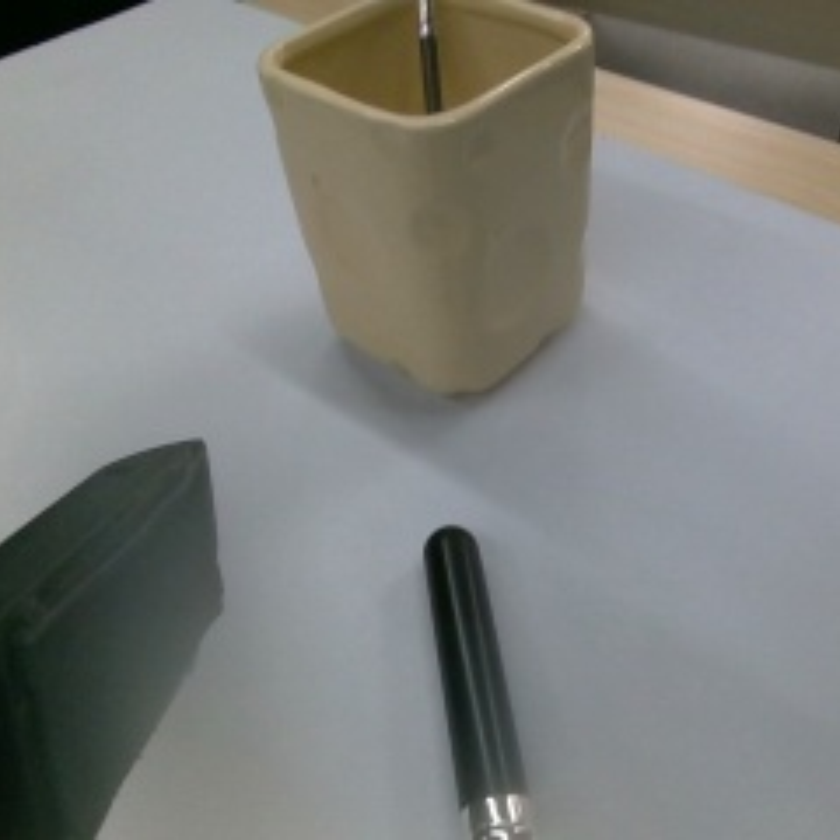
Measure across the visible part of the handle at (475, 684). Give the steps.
True span ~ 1.5 cm
Endpoints: (445, 690), (504, 679)
Span in pixels = sqrt((504 - 445)**2 + (690 - 679)**2) = 60 px
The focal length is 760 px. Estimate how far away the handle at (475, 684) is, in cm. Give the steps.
Distance = focal length * true span / span in pixels = 760 * 1.5 / 60 = 19.0 cm
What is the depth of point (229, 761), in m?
0.196
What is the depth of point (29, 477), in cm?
26.3
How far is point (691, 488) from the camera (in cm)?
24.4
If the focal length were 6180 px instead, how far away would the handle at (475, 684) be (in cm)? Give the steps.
Distance = focal length * true span / span in pixels = 6180 * 1.5 / 60 = 154.5 cm
